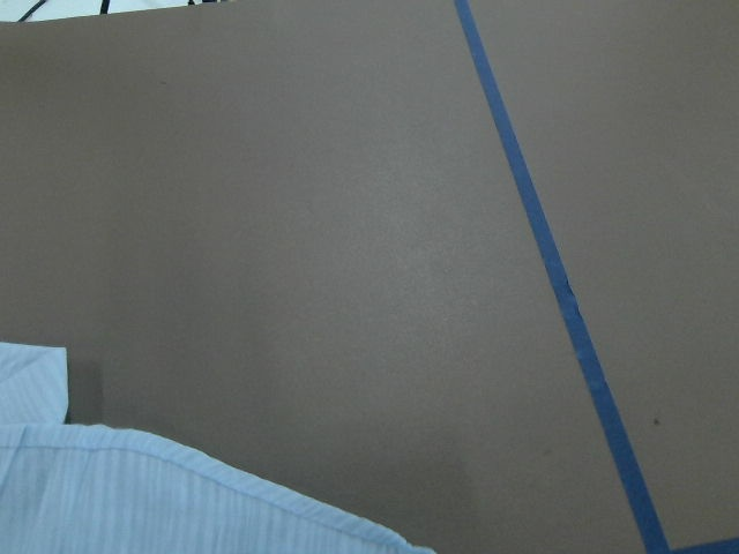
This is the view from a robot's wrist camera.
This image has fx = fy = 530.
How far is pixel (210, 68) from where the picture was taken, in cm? 36.4
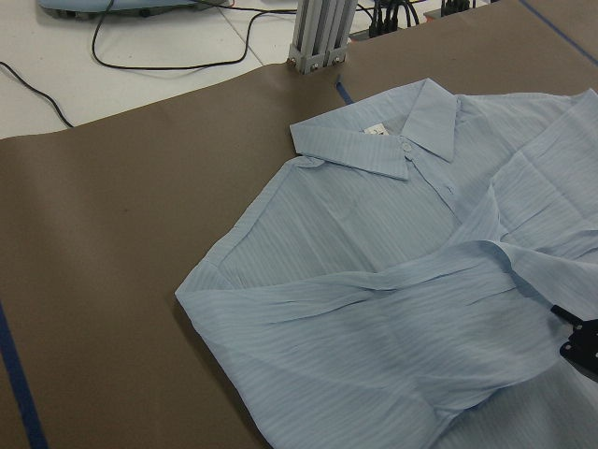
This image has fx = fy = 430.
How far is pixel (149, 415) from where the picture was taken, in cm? 31.3
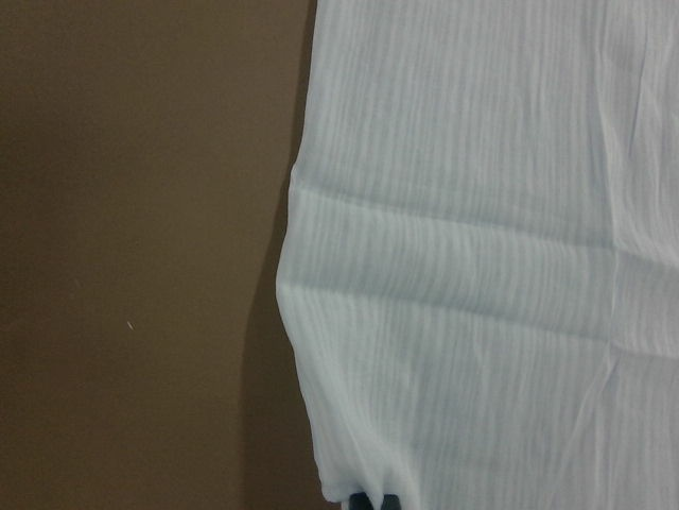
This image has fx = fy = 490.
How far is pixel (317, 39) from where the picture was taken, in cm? 22.8
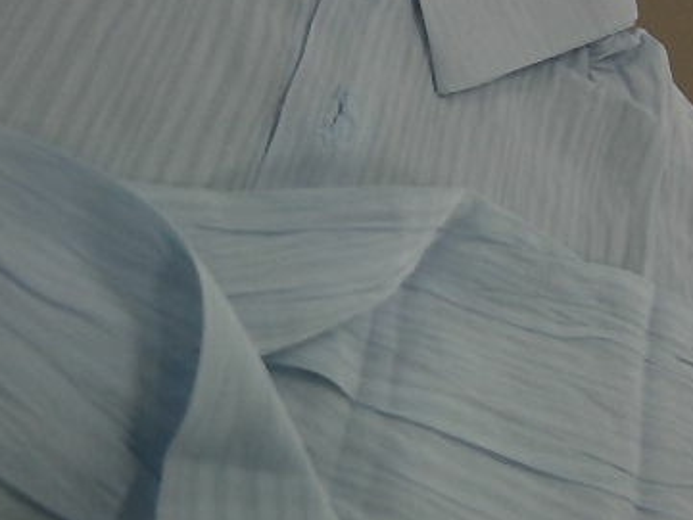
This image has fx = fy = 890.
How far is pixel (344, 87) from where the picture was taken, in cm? 23.5
